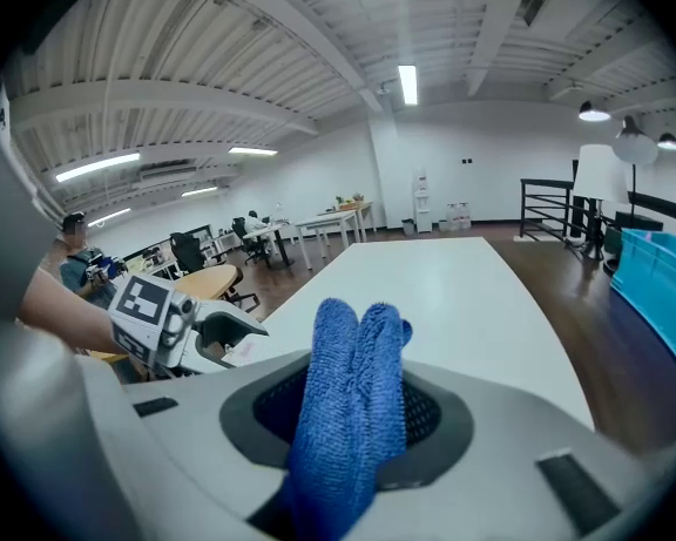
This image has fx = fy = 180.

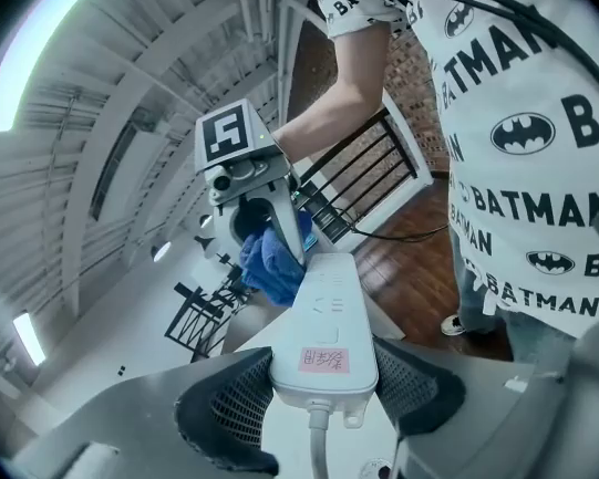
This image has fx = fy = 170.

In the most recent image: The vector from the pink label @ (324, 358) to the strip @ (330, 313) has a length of 0.1 feet.
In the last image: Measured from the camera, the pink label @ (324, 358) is 0.3 feet away.
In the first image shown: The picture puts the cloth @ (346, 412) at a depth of 0.2 feet.
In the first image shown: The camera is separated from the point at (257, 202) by 16.3 feet.
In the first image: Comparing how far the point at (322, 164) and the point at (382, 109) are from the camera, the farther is the point at (322, 164).
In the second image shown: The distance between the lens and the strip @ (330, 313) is 0.4 feet.
